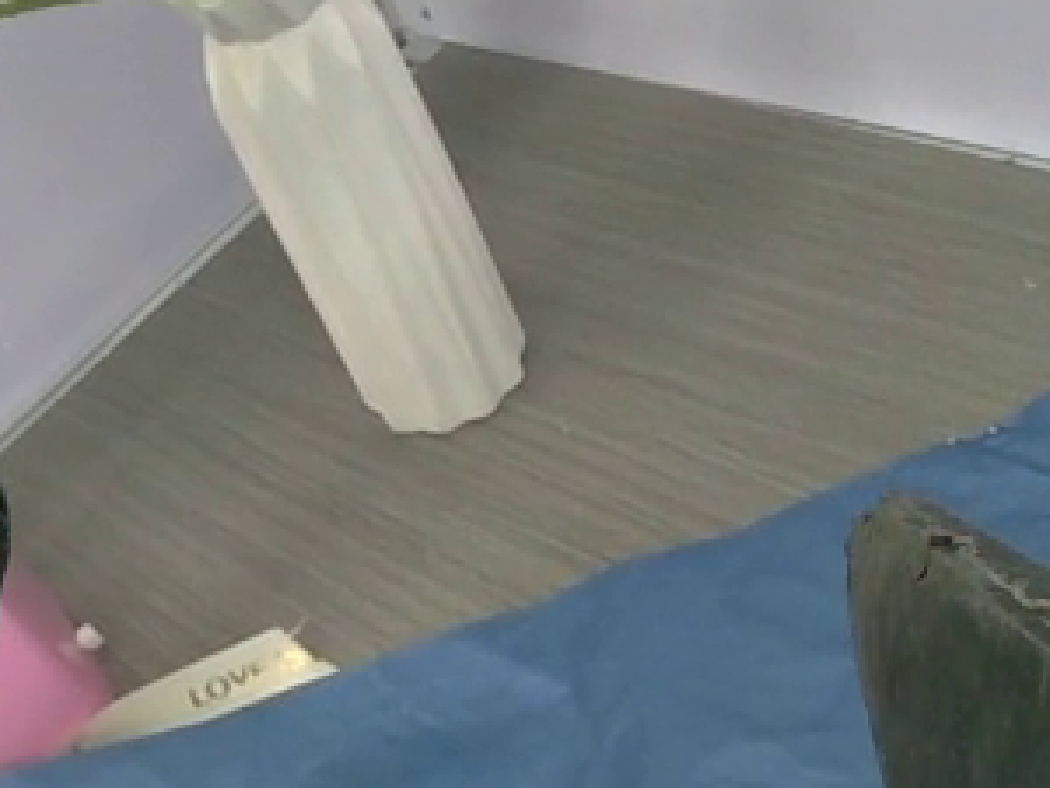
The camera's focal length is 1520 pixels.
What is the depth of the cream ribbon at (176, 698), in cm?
62.2
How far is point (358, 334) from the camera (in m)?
0.67
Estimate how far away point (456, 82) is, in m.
0.93
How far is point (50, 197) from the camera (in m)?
0.89
